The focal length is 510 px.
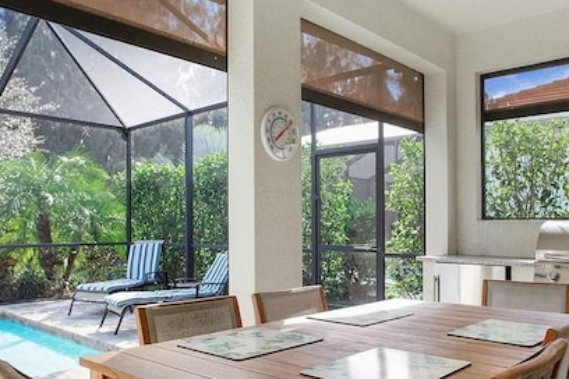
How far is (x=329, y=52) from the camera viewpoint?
4.02 metres

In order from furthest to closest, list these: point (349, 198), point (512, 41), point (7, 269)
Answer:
point (7, 269) → point (349, 198) → point (512, 41)

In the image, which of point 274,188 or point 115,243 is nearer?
point 274,188

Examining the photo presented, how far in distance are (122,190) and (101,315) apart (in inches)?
103

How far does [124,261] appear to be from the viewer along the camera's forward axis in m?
8.53

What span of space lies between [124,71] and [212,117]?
1.26m

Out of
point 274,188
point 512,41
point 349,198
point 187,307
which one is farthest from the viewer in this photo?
point 349,198

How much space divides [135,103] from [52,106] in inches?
58.9

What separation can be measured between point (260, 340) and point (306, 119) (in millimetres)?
4587

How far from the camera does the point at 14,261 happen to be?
775 centimetres

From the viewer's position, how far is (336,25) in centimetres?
390

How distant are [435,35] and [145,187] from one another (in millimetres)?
5319

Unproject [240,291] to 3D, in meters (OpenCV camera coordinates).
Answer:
(-0.27, 0.63, 3.06)

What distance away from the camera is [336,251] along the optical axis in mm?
5897

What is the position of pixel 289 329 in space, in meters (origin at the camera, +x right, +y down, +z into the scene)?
(0.02, 0.56, 1.98)

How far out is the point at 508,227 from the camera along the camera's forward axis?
468cm

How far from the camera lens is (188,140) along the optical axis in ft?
23.9

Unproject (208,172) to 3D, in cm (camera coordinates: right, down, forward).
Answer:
(-108, -24, 725)

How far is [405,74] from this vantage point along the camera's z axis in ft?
16.0

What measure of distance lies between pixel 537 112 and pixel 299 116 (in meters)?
2.56

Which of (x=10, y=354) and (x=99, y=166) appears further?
(x=99, y=166)

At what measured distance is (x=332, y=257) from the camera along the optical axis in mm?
5934
